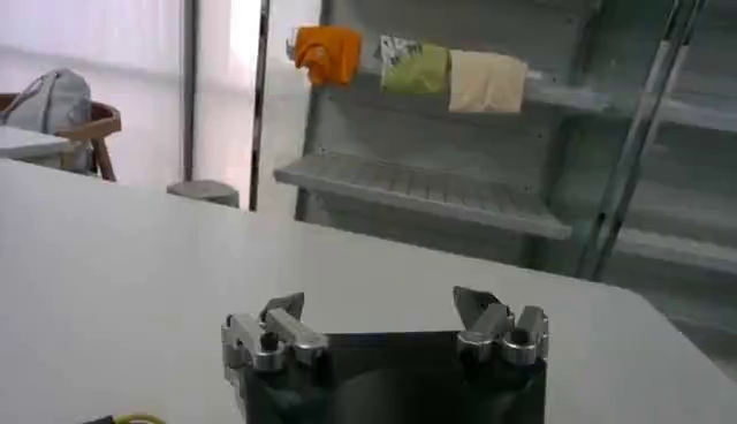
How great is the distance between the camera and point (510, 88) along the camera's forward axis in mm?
1011

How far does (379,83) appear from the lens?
1410 mm

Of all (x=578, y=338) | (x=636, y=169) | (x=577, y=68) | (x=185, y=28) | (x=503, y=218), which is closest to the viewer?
(x=578, y=338)

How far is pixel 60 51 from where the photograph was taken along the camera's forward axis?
1876 millimetres

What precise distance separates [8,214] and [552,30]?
148.6 centimetres

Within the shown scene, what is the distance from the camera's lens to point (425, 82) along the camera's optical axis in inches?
40.75

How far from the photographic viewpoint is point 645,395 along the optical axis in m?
0.36

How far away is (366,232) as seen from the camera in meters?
1.56

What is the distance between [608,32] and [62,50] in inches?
94.48

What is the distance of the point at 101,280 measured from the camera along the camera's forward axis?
1.294 ft

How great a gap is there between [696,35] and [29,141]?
184.6 cm

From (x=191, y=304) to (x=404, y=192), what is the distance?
2.769ft

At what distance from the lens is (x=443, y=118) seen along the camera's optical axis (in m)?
1.41

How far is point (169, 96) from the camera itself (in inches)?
72.45

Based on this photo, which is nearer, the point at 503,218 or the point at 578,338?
the point at 578,338

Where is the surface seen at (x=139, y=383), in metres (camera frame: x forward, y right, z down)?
(0.281, -0.174, 0.122)

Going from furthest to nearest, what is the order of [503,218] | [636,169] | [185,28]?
[185,28], [503,218], [636,169]

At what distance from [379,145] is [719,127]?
100.2 cm

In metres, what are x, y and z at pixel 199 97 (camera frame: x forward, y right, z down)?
(1.800, -0.823, -0.578)

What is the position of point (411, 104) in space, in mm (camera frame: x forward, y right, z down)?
(1413, 143, -425)

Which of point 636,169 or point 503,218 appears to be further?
point 503,218

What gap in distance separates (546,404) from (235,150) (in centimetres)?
178.0

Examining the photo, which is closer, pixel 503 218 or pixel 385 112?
pixel 503 218
